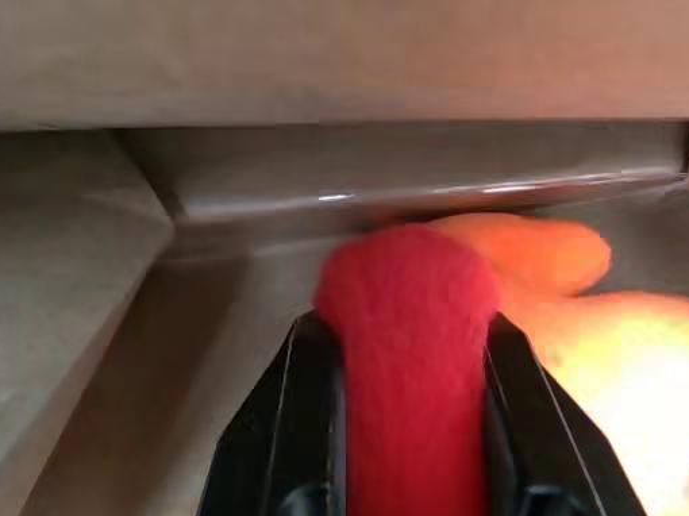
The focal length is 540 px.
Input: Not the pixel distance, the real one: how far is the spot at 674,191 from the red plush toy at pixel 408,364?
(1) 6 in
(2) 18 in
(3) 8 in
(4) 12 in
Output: (1) 6 in
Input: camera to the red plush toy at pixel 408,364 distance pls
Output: 3 in
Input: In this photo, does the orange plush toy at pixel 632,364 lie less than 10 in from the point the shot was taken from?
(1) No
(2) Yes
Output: (2) Yes
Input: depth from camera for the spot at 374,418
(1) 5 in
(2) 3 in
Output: (2) 3 in
